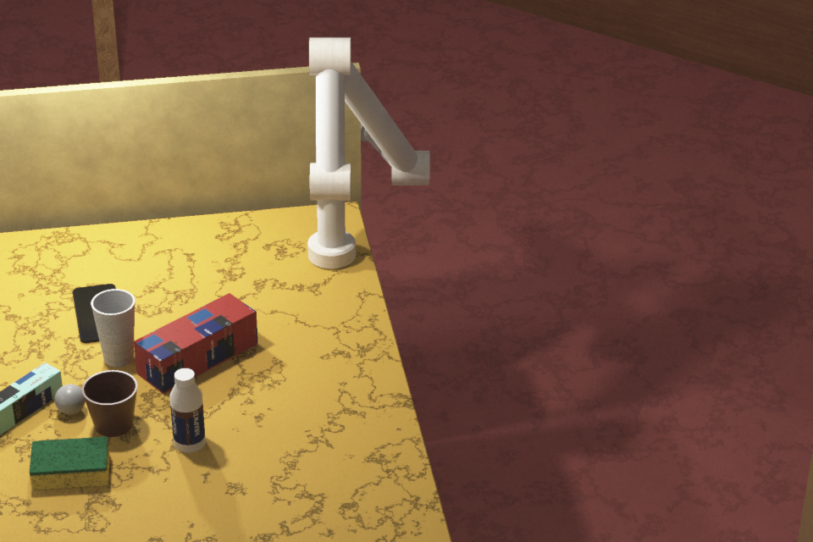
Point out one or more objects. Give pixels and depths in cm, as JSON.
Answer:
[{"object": "ball", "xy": [69, 399], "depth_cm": 295.6}, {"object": "cup", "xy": [115, 325], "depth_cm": 302.7}]

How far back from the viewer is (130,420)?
2944 millimetres

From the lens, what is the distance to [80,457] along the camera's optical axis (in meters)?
2.848

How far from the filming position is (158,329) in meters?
3.058

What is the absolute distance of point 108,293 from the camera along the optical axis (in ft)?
10.062

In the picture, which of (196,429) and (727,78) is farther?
(727,78)

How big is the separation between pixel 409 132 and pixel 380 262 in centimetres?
59.6

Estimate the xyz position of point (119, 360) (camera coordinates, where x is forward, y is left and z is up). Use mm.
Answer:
(3077, 467, -146)

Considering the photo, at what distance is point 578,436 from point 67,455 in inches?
54.77

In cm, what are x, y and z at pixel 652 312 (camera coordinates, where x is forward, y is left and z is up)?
(429.2, -55.9, -9.3)

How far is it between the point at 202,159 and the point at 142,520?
848 mm

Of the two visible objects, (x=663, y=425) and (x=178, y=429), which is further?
(x=663, y=425)

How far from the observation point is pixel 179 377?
285.1cm

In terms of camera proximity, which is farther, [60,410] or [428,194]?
[428,194]

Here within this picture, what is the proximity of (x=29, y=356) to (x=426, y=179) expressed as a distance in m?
0.805

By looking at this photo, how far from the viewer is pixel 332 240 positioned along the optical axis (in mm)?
3297

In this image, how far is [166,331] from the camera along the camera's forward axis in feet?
10.014

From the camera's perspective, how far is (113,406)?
289.3 centimetres
